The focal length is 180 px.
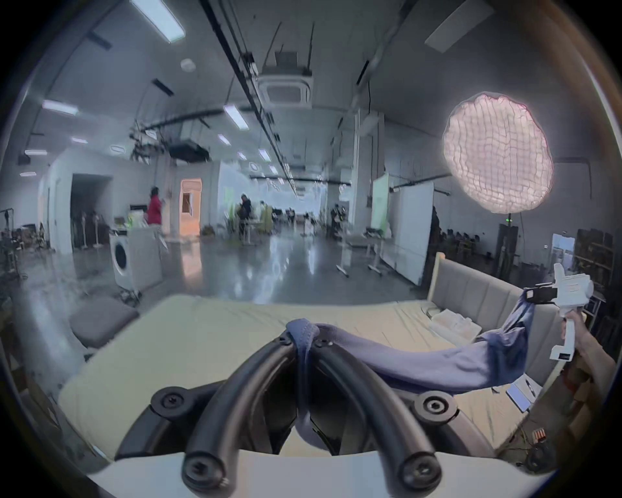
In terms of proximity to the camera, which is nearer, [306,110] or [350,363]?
[350,363]

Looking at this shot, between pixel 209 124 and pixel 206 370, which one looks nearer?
pixel 206 370

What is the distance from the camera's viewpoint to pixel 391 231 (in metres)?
4.086

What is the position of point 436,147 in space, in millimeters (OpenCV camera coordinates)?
(5267, -4343, 5794)

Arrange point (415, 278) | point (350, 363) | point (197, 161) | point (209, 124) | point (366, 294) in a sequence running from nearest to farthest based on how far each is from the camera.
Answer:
point (350, 363)
point (366, 294)
point (415, 278)
point (209, 124)
point (197, 161)

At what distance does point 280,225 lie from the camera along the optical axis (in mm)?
7026

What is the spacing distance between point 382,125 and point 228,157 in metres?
6.204

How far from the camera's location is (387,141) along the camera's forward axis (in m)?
5.800

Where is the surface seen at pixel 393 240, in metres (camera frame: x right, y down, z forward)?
(1.914, -0.216, 4.017)

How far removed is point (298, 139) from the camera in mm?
6802

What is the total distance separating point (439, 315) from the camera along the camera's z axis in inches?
34.39

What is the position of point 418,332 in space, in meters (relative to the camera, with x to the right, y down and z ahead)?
(0.583, 0.450, 0.825)

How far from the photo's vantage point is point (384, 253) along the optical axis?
14.763 feet

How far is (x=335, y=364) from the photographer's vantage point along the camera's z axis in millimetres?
71

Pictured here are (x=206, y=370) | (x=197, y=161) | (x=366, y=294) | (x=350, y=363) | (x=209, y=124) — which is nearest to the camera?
(x=350, y=363)

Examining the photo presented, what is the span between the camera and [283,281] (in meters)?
2.879

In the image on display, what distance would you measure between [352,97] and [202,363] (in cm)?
681.5

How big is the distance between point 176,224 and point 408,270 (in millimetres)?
8126

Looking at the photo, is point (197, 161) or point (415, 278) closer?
point (415, 278)

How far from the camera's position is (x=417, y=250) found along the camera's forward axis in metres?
2.930

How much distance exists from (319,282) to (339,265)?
1.136 metres

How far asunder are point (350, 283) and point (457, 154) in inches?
95.91

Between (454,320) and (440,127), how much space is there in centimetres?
747.0
